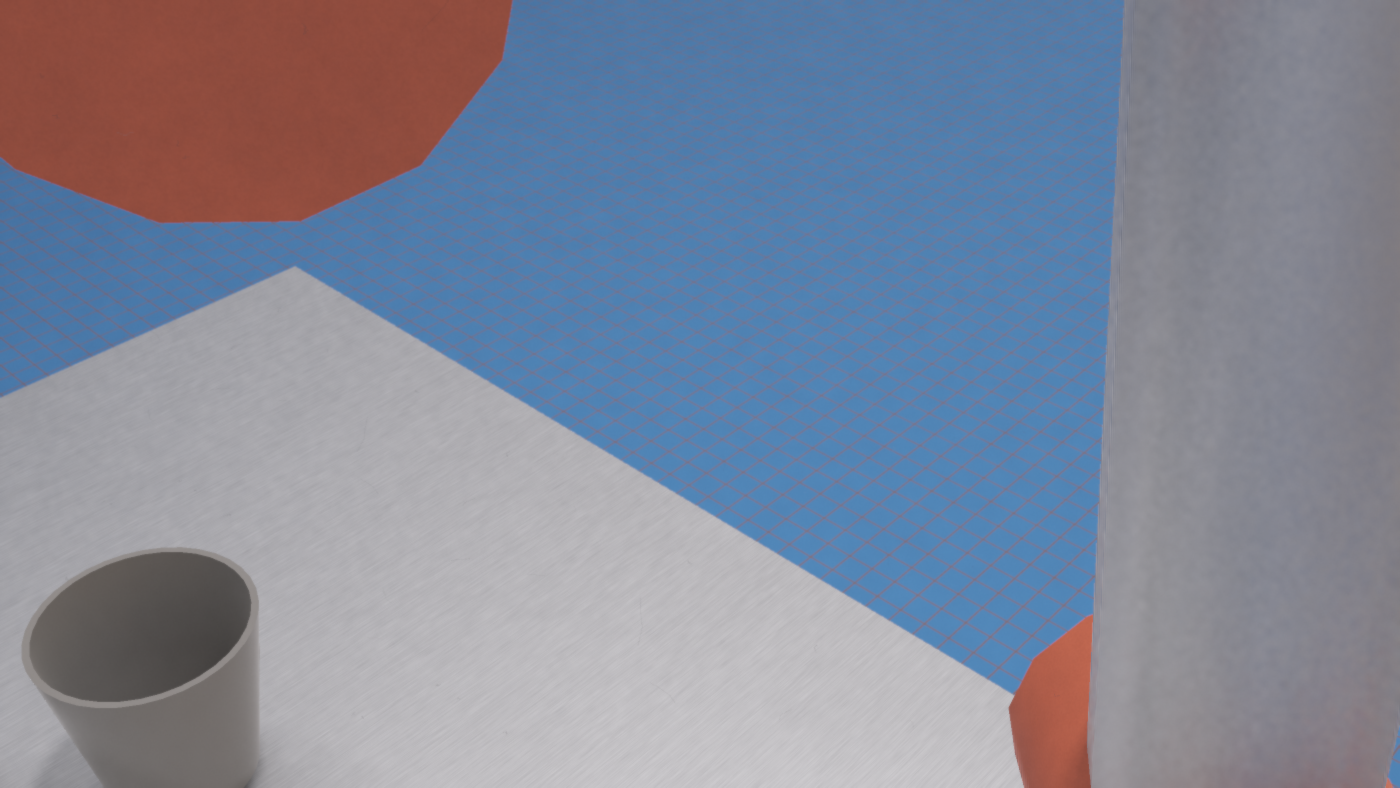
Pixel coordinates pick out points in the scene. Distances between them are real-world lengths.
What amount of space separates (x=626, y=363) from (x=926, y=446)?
0.533 meters

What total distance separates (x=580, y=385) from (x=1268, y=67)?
7.318 feet

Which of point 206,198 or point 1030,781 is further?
point 1030,781

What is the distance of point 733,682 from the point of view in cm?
68.9

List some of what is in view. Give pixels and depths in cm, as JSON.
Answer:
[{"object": "cup", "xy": [151, 651], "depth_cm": 65.4}]

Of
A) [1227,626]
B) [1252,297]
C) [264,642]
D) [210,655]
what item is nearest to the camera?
[1252,297]

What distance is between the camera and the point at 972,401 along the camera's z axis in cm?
243.9

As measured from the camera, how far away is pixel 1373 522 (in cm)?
32.1

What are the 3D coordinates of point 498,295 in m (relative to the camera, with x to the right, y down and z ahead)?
(-0.366, -0.179, 2.707)

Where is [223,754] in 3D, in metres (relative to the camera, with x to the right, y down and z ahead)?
(-0.196, 0.148, 0.613)

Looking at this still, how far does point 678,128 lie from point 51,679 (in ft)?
9.076

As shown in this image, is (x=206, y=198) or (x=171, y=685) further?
(x=171, y=685)

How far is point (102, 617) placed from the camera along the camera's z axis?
635 millimetres

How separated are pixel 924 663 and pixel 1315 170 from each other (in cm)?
45.7

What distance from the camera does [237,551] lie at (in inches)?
30.04

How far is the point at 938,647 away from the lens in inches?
78.11

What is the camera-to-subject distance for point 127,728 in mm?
574

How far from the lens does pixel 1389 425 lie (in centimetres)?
30.6
